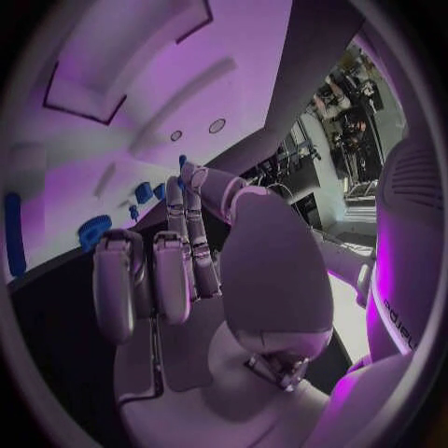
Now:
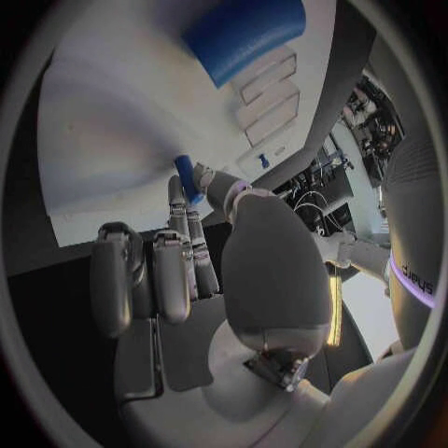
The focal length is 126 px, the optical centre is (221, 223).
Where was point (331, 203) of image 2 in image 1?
[297, 192]
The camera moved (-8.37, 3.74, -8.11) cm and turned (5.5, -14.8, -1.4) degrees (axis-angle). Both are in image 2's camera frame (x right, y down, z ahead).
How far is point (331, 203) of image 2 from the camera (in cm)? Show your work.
Same point in image 1: (297, 192)
Lens distortion: too large to triangulate
Depth ~ 113.1 cm
